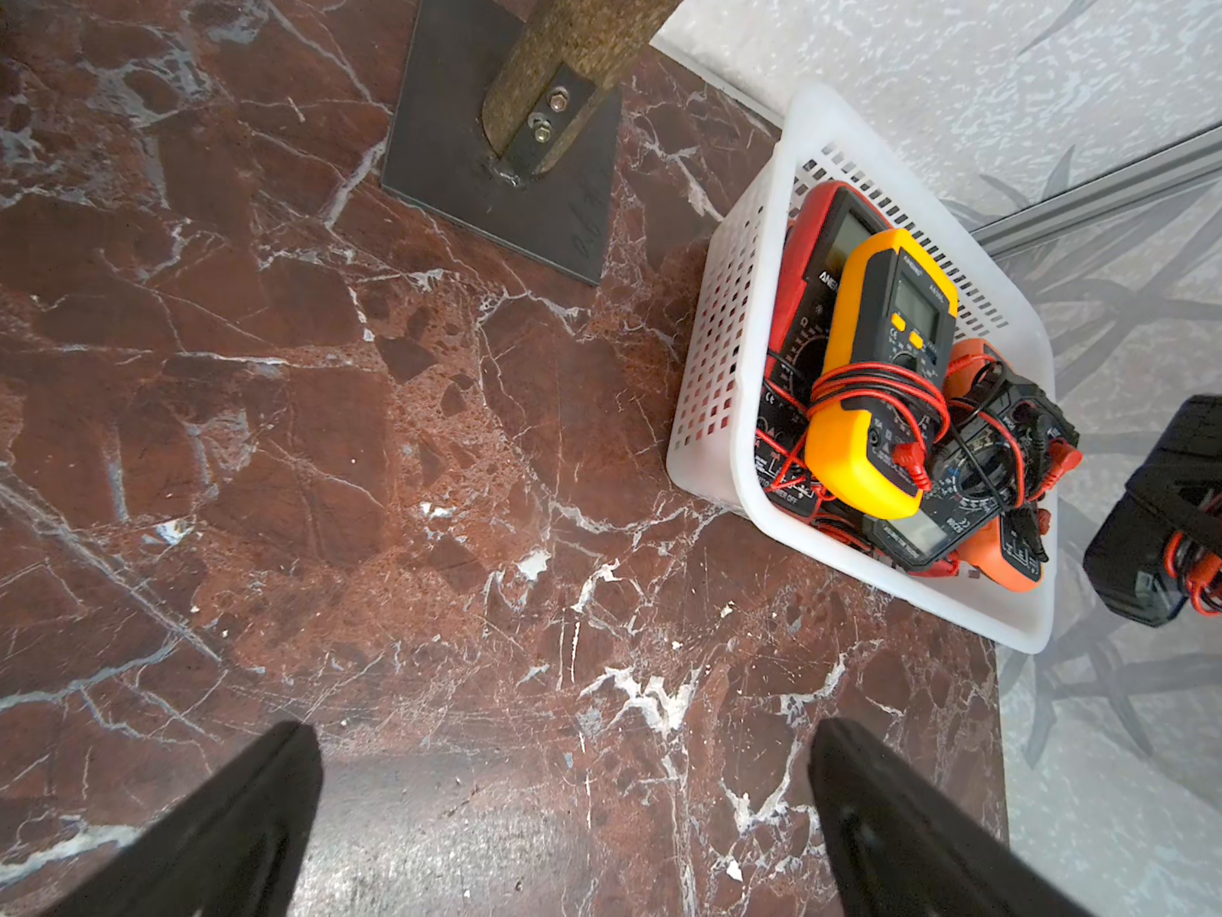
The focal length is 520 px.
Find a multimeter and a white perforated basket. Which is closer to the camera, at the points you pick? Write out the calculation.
Multimeter: at (896, 312), depth ≈ 27.3 cm
White perforated basket: at (829, 146), depth ≈ 33.9 cm
Comparison: 27.3 < 33.9
Closer to the camera: multimeter
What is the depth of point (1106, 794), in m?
0.525
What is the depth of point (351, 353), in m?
0.263
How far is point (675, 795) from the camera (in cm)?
33.2
